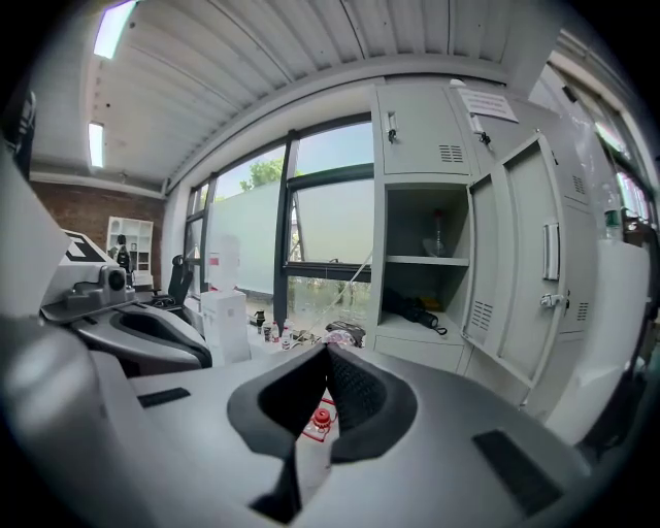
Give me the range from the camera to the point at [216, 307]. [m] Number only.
0.988
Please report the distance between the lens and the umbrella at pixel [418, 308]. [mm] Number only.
456
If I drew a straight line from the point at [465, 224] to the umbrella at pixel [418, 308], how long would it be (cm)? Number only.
31.5
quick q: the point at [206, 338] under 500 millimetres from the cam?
No
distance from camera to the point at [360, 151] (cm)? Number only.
119.1
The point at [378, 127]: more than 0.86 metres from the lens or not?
No
